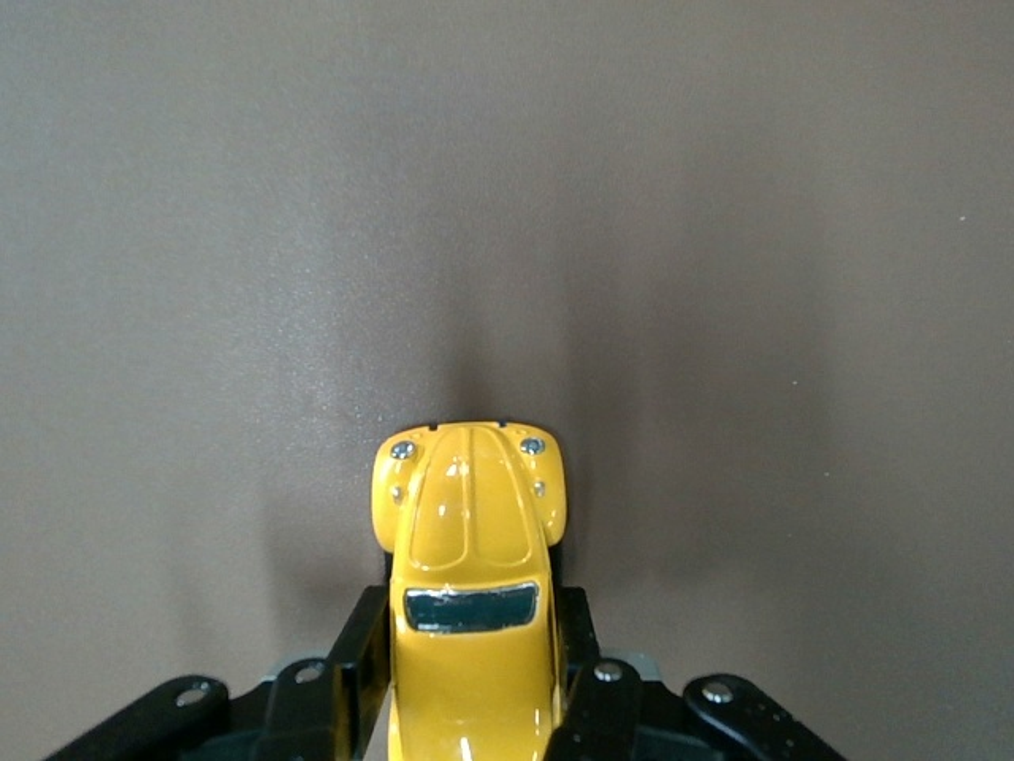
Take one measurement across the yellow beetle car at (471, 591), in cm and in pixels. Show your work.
Actual size ≈ 3.6 cm
Opposite edges: (390, 591), (552, 591)
Size in pixels = 552 - 390 = 162 px
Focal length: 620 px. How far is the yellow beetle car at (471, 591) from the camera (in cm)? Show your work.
Depth = focal length · actual size / size in pixels = 620 · 3.6 / 162 = 13.8 cm
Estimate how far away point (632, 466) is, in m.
0.164
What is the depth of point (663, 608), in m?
0.167
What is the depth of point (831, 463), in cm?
16.8
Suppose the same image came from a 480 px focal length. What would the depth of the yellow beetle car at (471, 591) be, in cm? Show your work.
Depth = focal length · actual size / size in pixels = 480 · 3.6 / 162 = 10.7 cm
